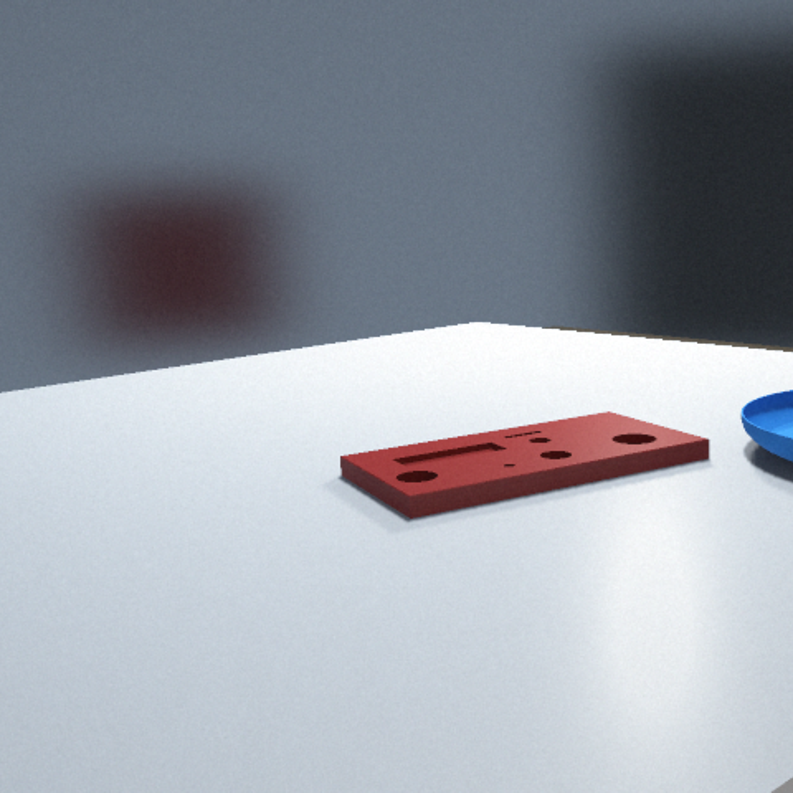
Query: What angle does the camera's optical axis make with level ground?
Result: 11°
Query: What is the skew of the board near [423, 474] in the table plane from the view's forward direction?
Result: 67°
